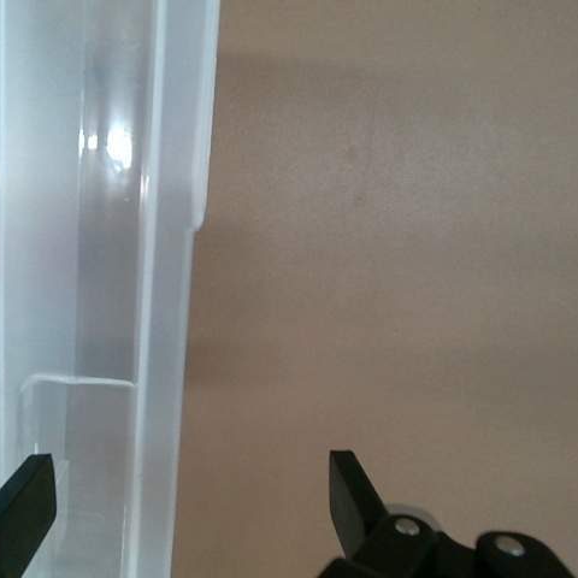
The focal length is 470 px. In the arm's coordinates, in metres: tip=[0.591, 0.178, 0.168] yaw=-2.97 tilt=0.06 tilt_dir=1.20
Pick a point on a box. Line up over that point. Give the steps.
Box: at (177, 241)
Going straight down, the gripper lands at: (212, 337)
Gap right in the image ≈ -0.005 m
Gap up in the image ≈ 0.076 m
Image right, in the arm's axes = (cos(yaw), sin(yaw)) = (cos(-2.97), sin(-2.97)) = (-0.985, -0.171)
Image up, in the arm's axes = (-sin(yaw), cos(yaw)) = (0.171, -0.985)
Move = gap right · image right + gap up · image up = -0.005 · (-0.985, -0.171) + 0.076 · (0.171, -0.985) = (0.018, -0.074) m
New position = tip + move = (0.591, 0.178) + (0.018, -0.074) = (0.609, 0.104) m
Length of the move = √(0.018² + (-0.074)²) = 0.076 m
Lined up before the move (within 0.02 m)? 0.076 ≥ 0.02, so no
